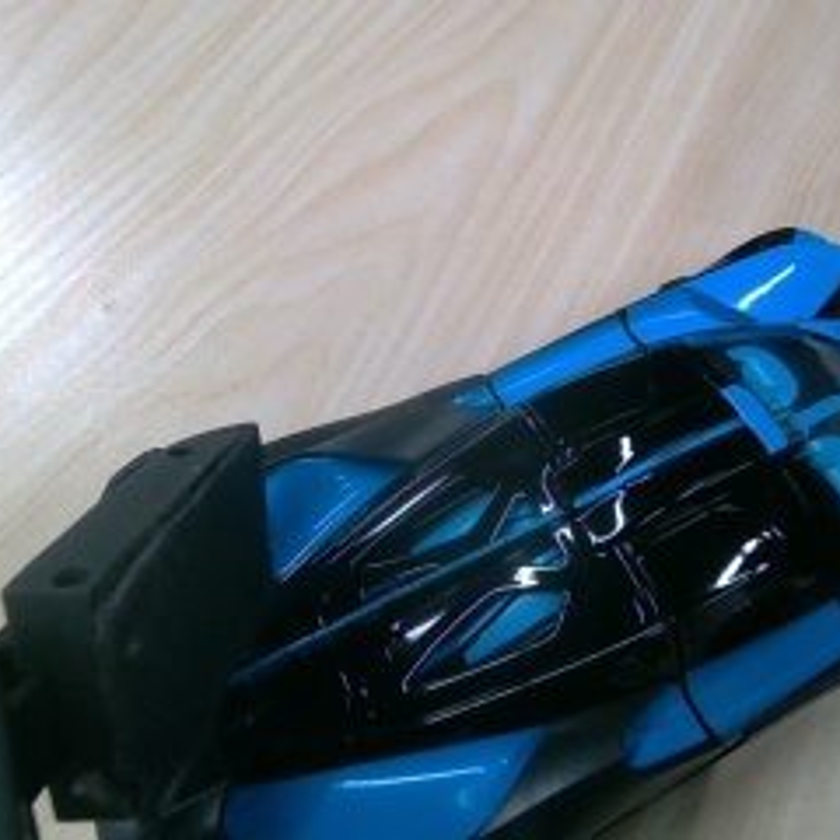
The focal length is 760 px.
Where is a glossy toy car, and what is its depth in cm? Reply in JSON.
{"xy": [568, 533], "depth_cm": 9.5}
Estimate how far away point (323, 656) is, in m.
0.08
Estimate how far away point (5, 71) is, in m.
0.20
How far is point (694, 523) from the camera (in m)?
0.10
